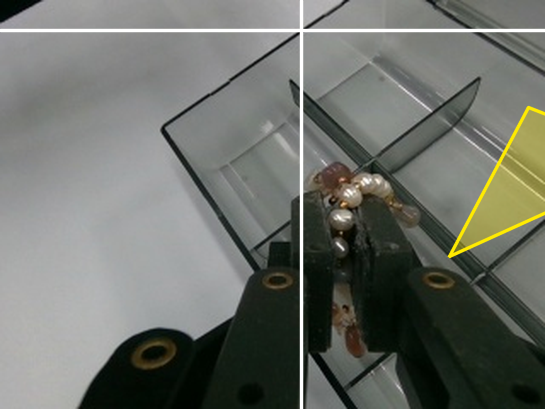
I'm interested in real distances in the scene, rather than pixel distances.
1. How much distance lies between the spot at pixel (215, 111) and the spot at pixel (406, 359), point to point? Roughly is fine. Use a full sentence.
The real-world distance between the spot at pixel (215, 111) and the spot at pixel (406, 359) is approximately 13 cm.
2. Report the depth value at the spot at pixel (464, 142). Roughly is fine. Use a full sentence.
The range from the camera to the spot at pixel (464, 142) is 16 cm.
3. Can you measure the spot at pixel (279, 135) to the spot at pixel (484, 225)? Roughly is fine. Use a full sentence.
Between the spot at pixel (279, 135) and the spot at pixel (484, 225), the distance is 11 cm.
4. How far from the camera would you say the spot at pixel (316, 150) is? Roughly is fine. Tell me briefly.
The spot at pixel (316, 150) sits 18 cm from the camera.
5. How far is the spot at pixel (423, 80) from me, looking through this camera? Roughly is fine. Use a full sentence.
Along the camera's viewing axis, the spot at pixel (423, 80) is 18 cm out.
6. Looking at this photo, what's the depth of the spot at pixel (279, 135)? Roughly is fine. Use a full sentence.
The image puts the spot at pixel (279, 135) at a depth of 19 cm.
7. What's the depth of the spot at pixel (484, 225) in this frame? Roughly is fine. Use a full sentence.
The z-distance from the camera to the spot at pixel (484, 225) is 15 cm.
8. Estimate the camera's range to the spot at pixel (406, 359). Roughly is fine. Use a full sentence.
In this image, the depth of the spot at pixel (406, 359) is roughly 7 cm.
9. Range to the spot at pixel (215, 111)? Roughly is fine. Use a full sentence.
The camera sees the spot at pixel (215, 111) at a depth of 17 cm.
